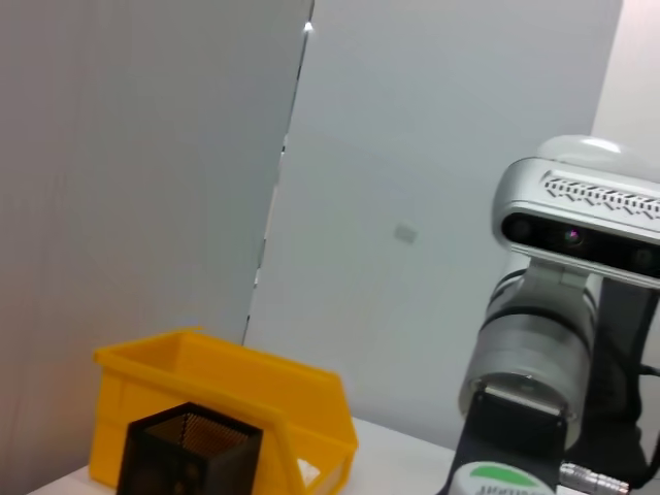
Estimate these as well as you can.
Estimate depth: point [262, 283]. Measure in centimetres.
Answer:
91 centimetres
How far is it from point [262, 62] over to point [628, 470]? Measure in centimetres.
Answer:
160 centimetres
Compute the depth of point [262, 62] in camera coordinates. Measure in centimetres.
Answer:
78 centimetres
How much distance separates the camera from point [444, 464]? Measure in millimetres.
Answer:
759 millimetres
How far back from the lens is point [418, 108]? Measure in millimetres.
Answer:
841 millimetres
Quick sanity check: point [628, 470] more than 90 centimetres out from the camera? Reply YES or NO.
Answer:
YES
